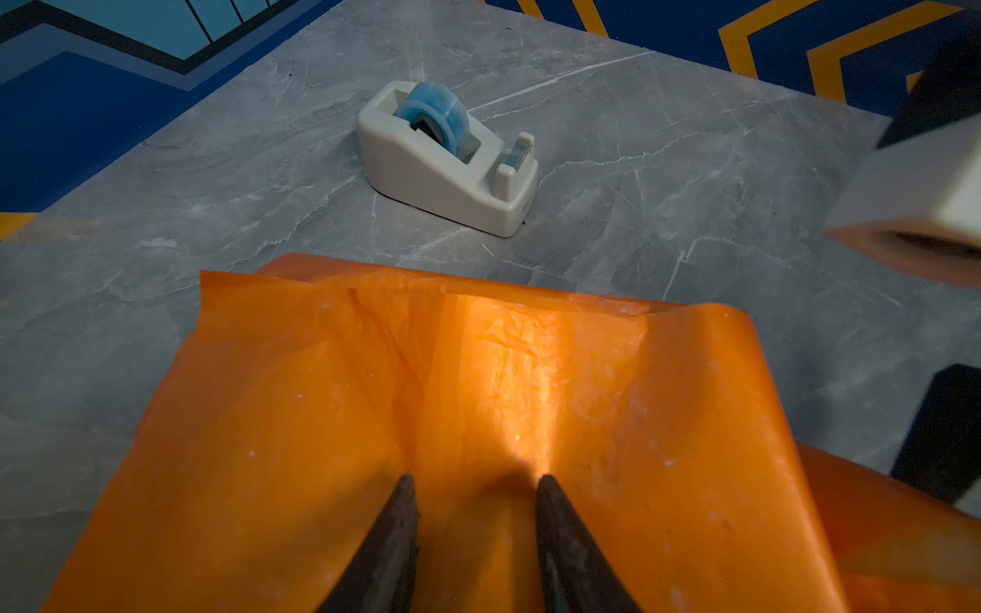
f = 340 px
Q1. I'd like the distance from the camera to the white tape dispenser. [inches] A rough figure will do. Leave out the unit.
A1. 8

